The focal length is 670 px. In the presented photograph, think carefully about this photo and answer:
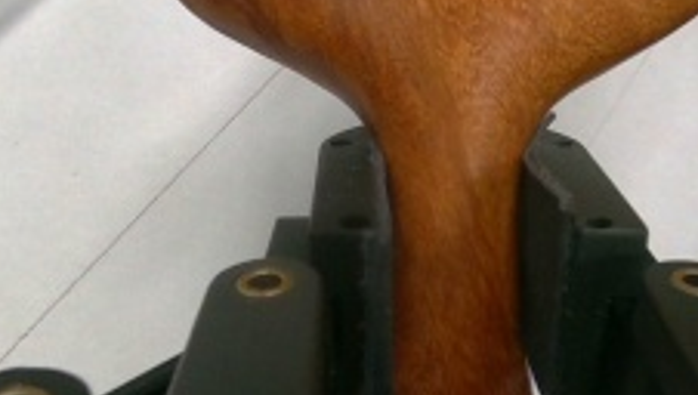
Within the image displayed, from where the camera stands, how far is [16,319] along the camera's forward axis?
174 mm

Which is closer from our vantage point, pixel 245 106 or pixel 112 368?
pixel 112 368

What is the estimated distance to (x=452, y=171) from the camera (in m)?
0.09

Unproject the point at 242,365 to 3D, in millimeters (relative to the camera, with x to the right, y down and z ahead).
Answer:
(-10, 16, 65)

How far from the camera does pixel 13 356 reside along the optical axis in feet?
0.56

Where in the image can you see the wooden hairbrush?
(449,63)

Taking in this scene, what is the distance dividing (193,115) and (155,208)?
0.101 ft

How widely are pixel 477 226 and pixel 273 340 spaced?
3.7cm

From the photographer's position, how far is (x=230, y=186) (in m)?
0.20

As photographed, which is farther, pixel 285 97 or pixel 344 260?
pixel 285 97

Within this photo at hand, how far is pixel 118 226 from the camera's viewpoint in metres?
0.19

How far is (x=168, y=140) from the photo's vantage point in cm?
19.8

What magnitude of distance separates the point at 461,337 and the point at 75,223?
0.430 ft

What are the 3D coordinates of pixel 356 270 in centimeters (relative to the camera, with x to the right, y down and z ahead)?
(0.1, 0.9, 8.2)

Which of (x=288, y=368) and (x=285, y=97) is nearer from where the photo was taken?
(x=288, y=368)

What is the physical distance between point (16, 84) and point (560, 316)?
0.17 m

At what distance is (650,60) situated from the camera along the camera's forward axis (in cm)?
23.2

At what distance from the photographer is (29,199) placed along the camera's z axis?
18.7cm
